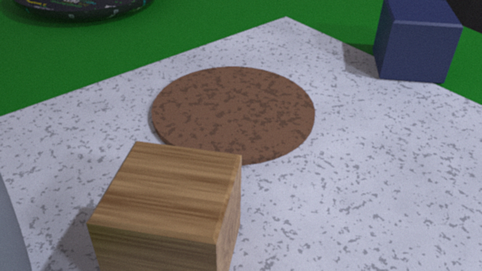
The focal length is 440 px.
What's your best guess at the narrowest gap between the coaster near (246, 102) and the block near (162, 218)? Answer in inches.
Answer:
1.5
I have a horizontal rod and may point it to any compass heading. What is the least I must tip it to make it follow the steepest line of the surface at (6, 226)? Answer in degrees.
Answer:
87
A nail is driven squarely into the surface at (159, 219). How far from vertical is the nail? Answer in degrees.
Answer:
0
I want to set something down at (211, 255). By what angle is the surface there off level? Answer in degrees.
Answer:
90
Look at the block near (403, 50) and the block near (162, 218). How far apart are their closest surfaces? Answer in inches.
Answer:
6.2
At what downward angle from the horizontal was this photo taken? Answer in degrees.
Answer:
38
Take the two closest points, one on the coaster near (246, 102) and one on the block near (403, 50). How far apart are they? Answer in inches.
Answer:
2.2
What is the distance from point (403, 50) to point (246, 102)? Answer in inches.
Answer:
4.2
